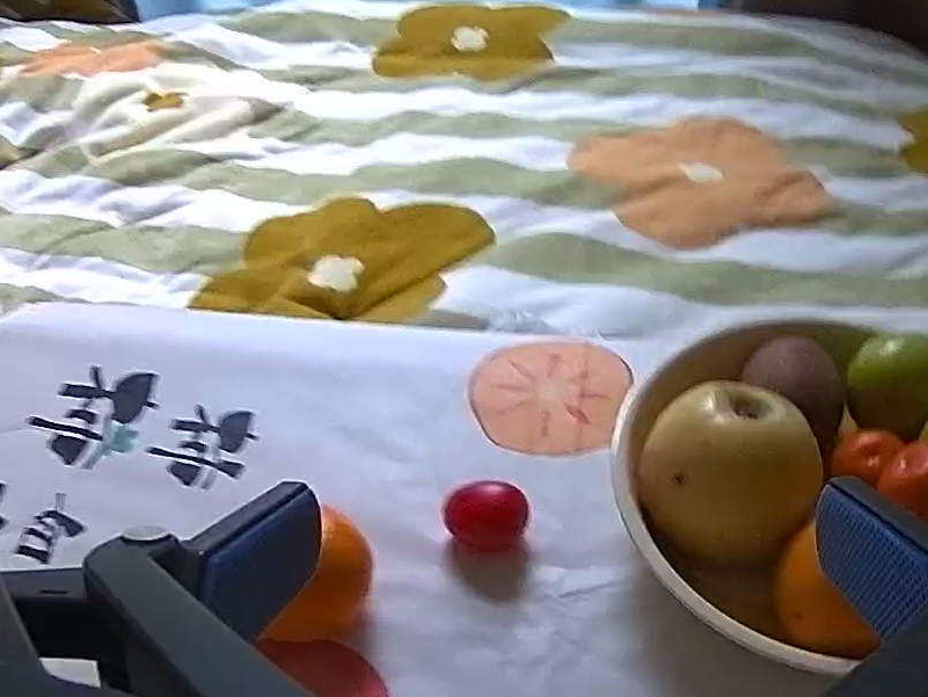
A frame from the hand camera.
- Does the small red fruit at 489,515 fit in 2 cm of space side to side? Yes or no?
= No
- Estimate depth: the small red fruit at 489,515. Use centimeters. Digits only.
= 34.4
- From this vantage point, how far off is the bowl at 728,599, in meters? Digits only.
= 0.320
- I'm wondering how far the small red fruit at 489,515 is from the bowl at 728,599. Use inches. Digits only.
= 4.0
